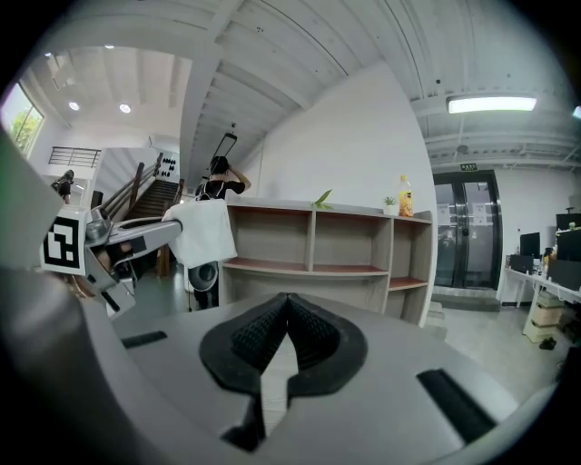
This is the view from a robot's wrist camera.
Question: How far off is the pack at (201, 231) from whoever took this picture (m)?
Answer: 0.187 metres.

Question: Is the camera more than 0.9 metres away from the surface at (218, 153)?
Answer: Yes.

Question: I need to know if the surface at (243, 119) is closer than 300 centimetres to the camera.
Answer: Yes.

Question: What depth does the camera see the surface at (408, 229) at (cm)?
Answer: 56.7 centimetres.

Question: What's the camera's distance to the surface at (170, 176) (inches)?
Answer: 177.3 inches.

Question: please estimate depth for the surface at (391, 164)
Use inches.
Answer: 27.9 inches.

